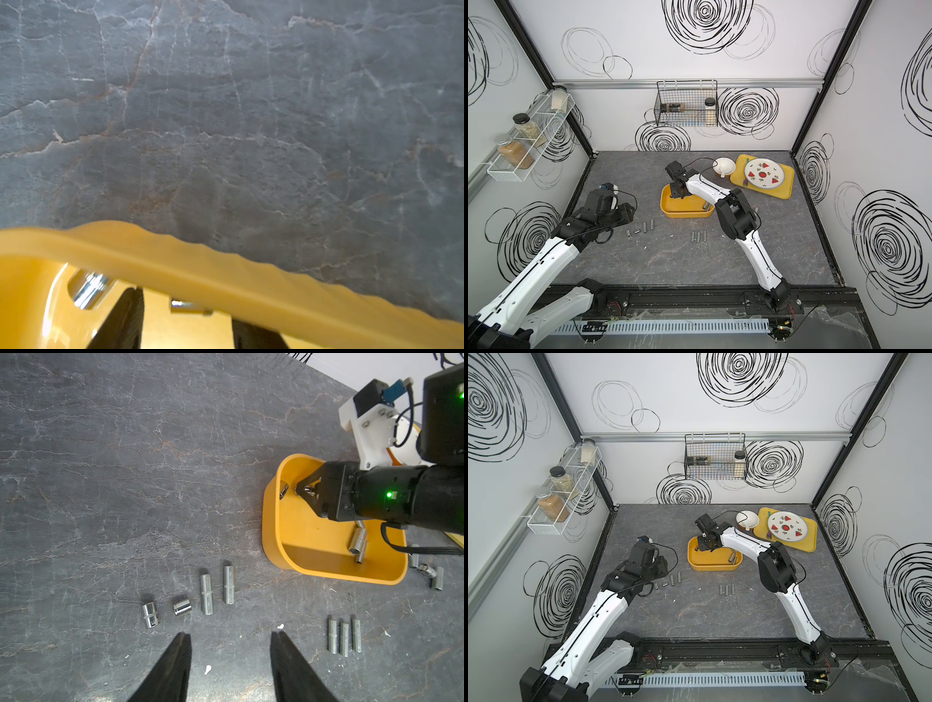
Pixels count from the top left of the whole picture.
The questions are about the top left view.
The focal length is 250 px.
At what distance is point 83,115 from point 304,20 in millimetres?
118

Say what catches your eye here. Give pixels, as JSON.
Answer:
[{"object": "small socket", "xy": [190, 307]}]

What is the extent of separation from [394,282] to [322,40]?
0.111m

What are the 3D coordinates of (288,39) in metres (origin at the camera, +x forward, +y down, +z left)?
(0.123, -0.062, -0.026)

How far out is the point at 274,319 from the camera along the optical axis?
0.263 ft

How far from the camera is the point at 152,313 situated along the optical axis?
0.380 ft

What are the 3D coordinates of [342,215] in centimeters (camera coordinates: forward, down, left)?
(12.9, 1.7, -5.0)

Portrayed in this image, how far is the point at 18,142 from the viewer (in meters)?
0.110

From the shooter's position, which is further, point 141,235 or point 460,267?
point 460,267

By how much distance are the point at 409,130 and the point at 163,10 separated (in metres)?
0.130

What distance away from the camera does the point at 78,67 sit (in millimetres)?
112

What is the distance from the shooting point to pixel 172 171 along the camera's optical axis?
0.119m

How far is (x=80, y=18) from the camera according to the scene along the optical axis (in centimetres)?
11.1

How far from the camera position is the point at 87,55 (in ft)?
0.368

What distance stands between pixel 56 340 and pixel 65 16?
0.503 feet

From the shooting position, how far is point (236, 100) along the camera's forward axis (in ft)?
0.399
